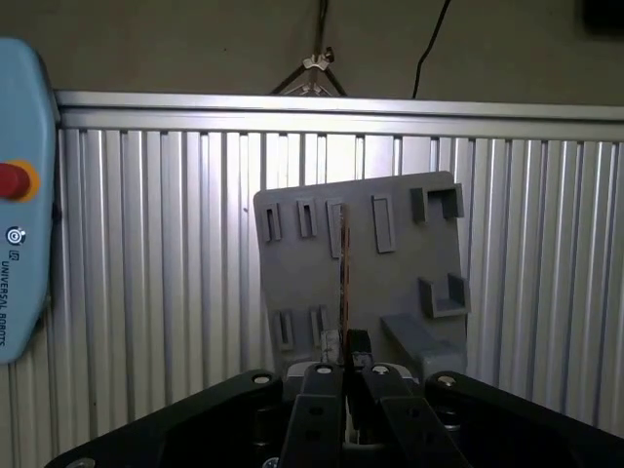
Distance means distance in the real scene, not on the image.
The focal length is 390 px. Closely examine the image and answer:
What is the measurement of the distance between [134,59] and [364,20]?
677mm

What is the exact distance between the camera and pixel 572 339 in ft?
1.392

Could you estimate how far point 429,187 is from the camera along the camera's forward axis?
36.0 cm

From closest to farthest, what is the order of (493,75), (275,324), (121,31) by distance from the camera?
(275,324) < (121,31) < (493,75)

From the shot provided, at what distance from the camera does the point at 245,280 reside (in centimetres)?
39.9

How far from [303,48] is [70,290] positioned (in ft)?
3.171

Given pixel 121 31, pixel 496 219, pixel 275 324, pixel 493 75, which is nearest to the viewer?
pixel 275 324

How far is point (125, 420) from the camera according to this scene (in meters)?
0.400

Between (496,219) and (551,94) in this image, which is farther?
(551,94)

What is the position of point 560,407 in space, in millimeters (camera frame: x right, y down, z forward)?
(279, 191, 430)

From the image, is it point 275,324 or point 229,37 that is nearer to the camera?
point 275,324

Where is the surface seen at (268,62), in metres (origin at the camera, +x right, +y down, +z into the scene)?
(-0.128, -0.508, 1.112)

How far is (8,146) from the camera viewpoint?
0.337 metres

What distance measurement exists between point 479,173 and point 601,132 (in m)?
0.140

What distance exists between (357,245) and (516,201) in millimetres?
179

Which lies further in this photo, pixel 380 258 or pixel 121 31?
pixel 121 31

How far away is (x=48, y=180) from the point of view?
34.4cm

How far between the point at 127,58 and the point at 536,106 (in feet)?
3.611

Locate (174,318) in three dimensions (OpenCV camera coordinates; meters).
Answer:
(-0.143, 0.083, 0.398)

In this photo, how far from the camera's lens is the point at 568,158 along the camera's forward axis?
0.409 m

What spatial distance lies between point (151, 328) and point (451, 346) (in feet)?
0.959

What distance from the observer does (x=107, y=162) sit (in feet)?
1.253

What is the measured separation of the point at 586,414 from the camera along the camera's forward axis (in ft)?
1.418
